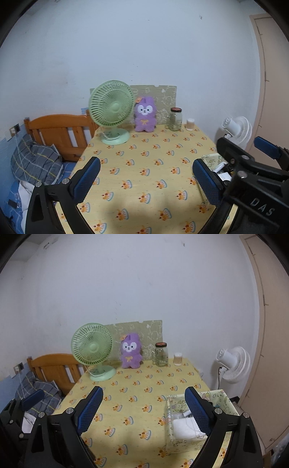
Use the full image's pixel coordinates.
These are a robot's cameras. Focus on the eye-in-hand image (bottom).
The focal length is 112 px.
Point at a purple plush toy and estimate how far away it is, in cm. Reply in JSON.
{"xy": [130, 352], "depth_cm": 67.5}
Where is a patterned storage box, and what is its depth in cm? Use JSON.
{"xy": [223, 399], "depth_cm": 26.3}
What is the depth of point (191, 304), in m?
0.649
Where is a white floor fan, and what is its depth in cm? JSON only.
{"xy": [233, 365], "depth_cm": 59.5}
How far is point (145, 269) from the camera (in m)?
0.562
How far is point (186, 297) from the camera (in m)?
0.630
